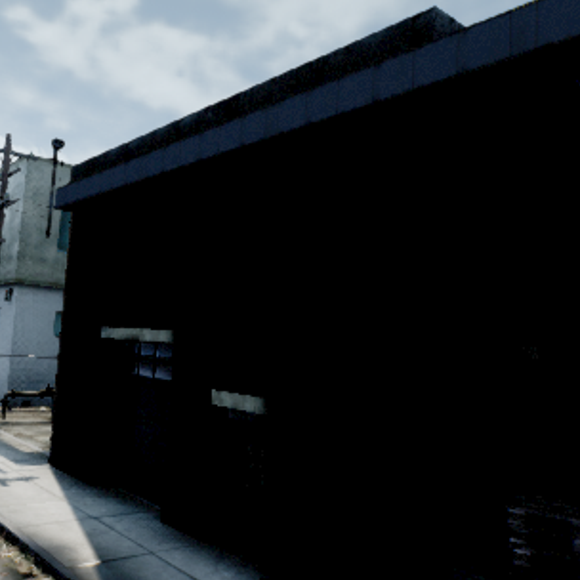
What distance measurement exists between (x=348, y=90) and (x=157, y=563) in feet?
21.7

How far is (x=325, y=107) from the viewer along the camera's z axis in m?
6.60

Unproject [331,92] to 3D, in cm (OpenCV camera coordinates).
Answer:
(38, -210, 657)

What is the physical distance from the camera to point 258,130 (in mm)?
7344

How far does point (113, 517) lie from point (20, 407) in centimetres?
1449

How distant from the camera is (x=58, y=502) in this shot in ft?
35.0

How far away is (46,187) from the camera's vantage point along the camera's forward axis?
76.8ft

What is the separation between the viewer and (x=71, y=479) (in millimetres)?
12458

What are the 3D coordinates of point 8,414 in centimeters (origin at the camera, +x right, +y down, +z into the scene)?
(-1025, 450, 2086)

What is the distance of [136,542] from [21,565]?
1699mm

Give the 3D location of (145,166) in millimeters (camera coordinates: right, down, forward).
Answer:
(-2259, -1912, 9160)

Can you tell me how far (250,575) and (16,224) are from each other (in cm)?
1910

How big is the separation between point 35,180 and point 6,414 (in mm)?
9192

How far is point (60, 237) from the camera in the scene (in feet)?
78.7

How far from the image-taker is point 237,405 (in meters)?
9.13

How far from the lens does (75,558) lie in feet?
26.7

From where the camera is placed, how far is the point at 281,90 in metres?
9.15
